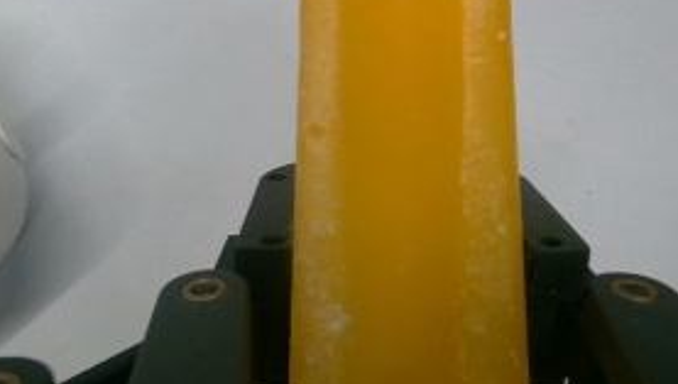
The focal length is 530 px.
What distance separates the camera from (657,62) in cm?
24.0

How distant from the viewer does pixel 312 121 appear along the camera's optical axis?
7.9 centimetres

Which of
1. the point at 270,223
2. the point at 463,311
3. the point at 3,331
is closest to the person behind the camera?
the point at 463,311

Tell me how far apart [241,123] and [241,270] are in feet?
0.486

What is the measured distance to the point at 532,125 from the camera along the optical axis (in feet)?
0.749

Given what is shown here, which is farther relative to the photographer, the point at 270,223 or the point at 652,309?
the point at 270,223

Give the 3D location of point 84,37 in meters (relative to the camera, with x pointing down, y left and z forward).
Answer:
(-0.066, 0.109, 0.234)

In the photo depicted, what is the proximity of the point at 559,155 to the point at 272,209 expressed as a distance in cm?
16.7

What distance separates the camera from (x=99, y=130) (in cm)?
22.1

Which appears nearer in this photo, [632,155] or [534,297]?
[534,297]

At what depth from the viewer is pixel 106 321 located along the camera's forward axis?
0.197m

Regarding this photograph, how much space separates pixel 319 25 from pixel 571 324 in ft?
0.199

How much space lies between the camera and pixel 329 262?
0.073 metres

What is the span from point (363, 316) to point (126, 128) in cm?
18.1

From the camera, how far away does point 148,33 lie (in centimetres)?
23.6

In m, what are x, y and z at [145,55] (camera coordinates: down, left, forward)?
(-0.058, 0.082, 0.232)

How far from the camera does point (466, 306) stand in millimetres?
70

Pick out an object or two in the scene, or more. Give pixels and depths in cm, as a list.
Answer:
- orange soap bar (412, 221): 7.3 cm
